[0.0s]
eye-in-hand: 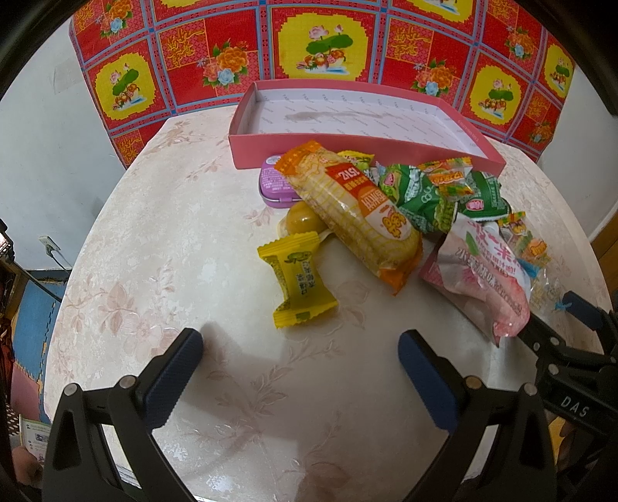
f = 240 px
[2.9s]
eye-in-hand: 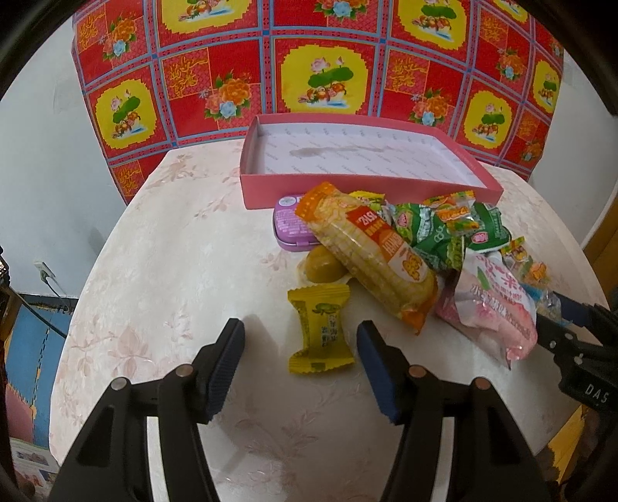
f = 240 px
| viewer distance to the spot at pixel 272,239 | 6.7 inches |
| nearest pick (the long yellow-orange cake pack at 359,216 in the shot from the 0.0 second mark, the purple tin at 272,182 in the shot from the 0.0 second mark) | The long yellow-orange cake pack |
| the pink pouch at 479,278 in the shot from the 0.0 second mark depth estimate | 3.7 inches |
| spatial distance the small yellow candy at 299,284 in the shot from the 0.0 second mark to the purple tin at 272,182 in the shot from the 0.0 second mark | 3.0 inches |
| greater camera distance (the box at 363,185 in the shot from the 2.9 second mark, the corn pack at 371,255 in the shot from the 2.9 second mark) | The box |
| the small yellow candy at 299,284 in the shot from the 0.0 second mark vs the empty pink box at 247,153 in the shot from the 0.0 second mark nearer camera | The small yellow candy |
